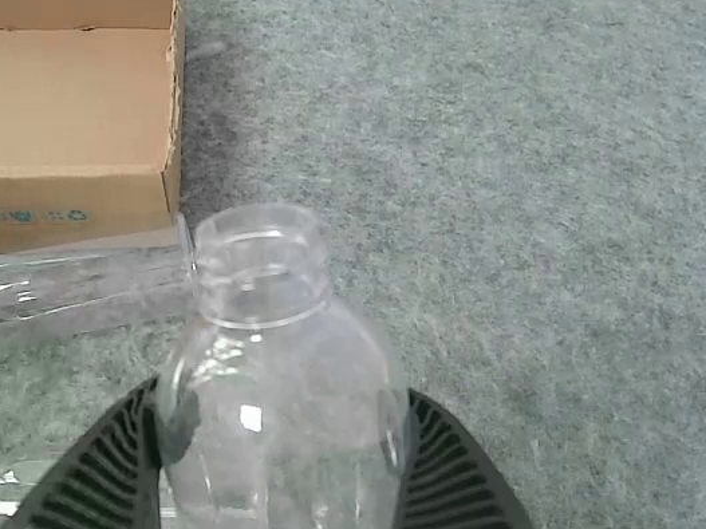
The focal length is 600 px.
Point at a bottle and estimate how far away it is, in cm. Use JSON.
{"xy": [94, 285], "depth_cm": 26.9}
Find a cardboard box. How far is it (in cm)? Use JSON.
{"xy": [14, 98], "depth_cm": 32.9}
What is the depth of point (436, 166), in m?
0.307
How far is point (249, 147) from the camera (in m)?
0.314
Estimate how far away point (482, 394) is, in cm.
25.2
